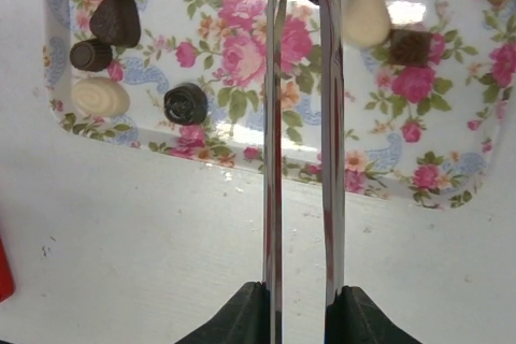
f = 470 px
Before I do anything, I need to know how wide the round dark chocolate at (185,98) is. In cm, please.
~2.8 cm
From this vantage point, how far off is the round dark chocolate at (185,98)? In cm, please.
~30.1 cm
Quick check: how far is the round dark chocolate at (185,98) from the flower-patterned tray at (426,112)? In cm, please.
~15.4 cm
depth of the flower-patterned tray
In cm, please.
~29.1 cm
